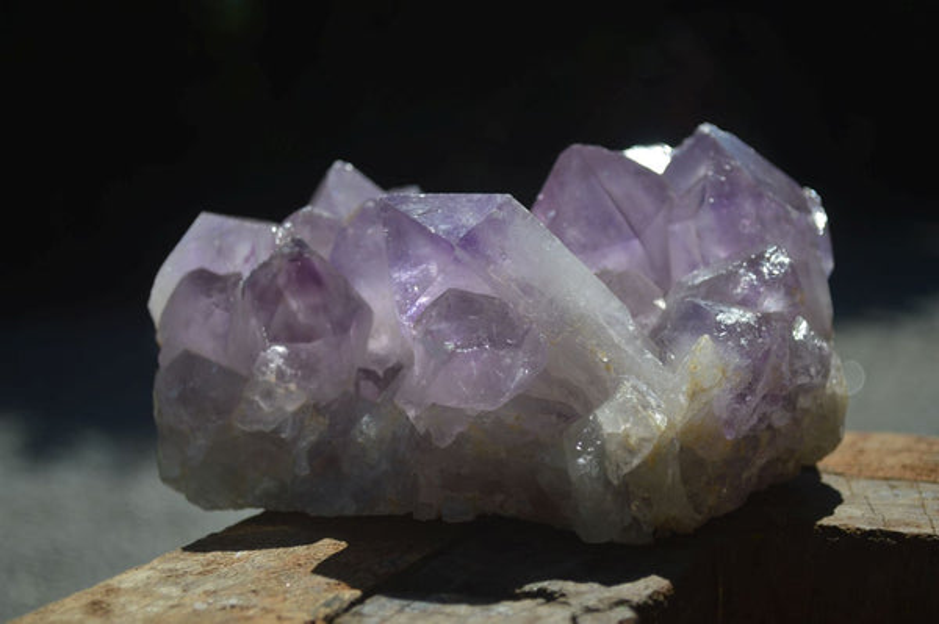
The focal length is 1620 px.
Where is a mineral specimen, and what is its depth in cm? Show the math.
Location: (507, 344)
Edges: (160, 372), (827, 321)
Size in pixels = √((827 − 160)² + (372 − 321)²) = 669 px
Real size ≈ 12.0 cm
Depth = focal length × real size ÷ size in pixels = 1620 × 12.0 ÷ 669 = 29.1 cm
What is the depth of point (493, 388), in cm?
27.1
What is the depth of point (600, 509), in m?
0.267
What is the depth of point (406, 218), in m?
0.284
